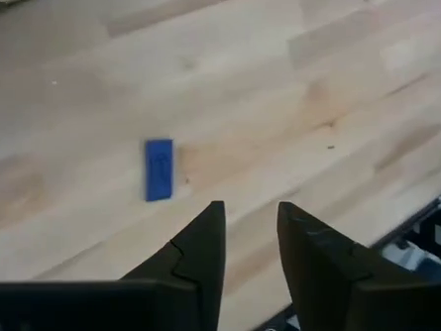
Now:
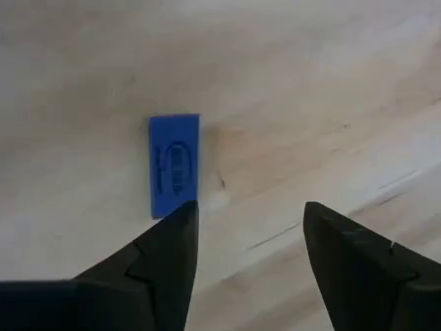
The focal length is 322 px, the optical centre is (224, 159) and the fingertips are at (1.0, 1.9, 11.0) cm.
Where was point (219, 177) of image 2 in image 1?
[185, 176]
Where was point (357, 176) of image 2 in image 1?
[270, 176]
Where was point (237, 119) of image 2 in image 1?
[193, 142]
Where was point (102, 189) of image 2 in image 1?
[118, 184]
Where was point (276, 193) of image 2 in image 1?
[221, 187]
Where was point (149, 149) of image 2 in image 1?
[145, 159]
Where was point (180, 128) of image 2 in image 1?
[162, 147]
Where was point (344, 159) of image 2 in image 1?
[260, 165]
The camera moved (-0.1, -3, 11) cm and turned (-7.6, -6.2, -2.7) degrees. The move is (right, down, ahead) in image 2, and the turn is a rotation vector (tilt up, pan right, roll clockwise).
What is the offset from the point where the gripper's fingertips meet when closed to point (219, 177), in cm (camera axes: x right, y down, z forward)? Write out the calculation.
Same point in image 1: (185, 176)
Lens distortion: small
Corrected for the turn = (185, 176) rotated by (7.6, 6.2, 2.7) degrees = (220, 132)
Disparity in y = 132 - 177 = -45 px
Pixels from centre = 132 - 159 = -27 px
Depth = (focal length · move down - pixels from centre · move ahead) / disparity = (322 · (-3) - (-27) · 11) / (-45) = (-966 - (-297)) / (-45) = -669 / (-45) = 14.9 cm
Right of the camera = (x - centre x) · depth / focal length = (219 - 224) · 14.9 / 322 = -0.2 cm
Down from the camera = (y - centre y) · depth / focal length = (177 - 159) · 14.9 / 322 = 0.8 cm
Offset = (right, down, depth) - fingertips = (-0.2, 0.8, 14.9) - (1.0, 1.9, 11.0) = (-1.2, -1.1, 3.9) cm
Between the fingers? no
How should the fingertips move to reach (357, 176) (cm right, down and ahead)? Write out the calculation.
Same point in image 1: (270, 176)
Lens distortion: small
Corrected for the turn = (270, 176) rotated by (7.6, 6.2, 2.7) degrees = (307, 136)
Disparity in x = 307 - 357 = -50 px
Pixels from centre = 307 - 224 = 83 px
Depth = (focal length · move right - pixels from centre · move ahead) / disparity = (322 · (-0.1) - 83 · 11) / (-50) = (-32.2 - 913) / (-50) = -945.2 / (-50) = 18.9 cm
Right of the camera = (x - centre x) · depth / focal length = (357 - 224) · 18.9 / 322 = 7.8 cm
Down from the camera = (y - centre y) · depth / focal length = (176 - 159) · 18.9 / 322 = 1.0 cm
Offset = (right, down, depth) - fingertips = (7.8, 1.0, 18.9) - (1.0, 1.9, 11.0) = (6.8, -0.9, 7.9) cm
Between the fingers? no
